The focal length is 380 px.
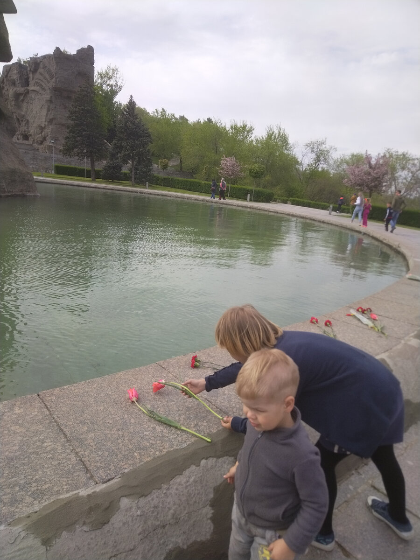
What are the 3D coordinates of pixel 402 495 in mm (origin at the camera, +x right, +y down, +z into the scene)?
(905, 1017, 1768)

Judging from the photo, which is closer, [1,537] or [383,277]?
[1,537]

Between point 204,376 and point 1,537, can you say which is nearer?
point 1,537

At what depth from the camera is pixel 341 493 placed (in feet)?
6.72

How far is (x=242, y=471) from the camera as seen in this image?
1.41 m

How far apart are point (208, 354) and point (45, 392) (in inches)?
44.5

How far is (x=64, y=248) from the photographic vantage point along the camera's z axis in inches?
275

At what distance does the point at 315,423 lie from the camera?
63.9 inches

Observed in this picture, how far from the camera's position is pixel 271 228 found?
14594mm

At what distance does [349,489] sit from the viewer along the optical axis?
207cm

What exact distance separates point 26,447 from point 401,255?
37.7 feet

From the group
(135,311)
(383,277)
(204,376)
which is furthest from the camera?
(383,277)

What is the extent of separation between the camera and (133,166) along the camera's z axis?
119 feet

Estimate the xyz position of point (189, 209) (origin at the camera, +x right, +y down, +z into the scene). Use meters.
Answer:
(-1.03, -3.56, 18.98)

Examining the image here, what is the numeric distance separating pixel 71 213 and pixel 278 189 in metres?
34.0

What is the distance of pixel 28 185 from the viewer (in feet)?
51.1

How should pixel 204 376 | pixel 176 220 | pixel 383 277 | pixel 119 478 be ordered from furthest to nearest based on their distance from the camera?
1. pixel 176 220
2. pixel 383 277
3. pixel 204 376
4. pixel 119 478

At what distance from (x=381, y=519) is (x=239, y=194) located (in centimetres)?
3652

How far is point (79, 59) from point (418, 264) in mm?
46156

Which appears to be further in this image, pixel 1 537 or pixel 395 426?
pixel 395 426

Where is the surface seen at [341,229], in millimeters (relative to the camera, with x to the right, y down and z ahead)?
(6119, -2359, 17469)

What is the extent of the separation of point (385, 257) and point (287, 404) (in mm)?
10422

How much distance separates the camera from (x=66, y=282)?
5.11m
